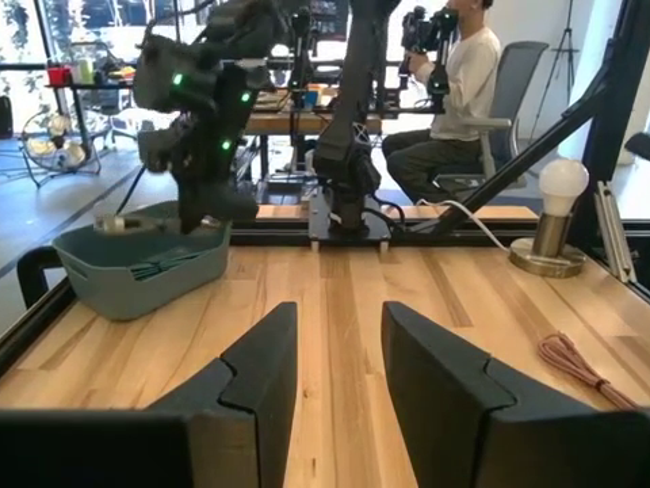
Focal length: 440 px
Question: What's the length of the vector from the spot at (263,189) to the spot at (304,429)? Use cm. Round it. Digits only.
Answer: 254

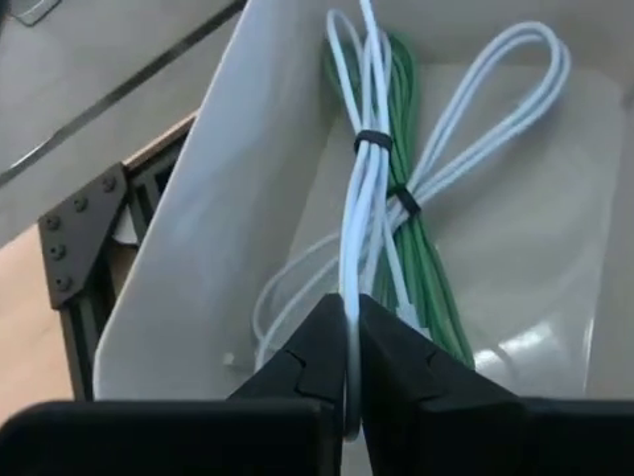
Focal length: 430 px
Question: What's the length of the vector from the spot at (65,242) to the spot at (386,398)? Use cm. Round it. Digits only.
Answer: 22

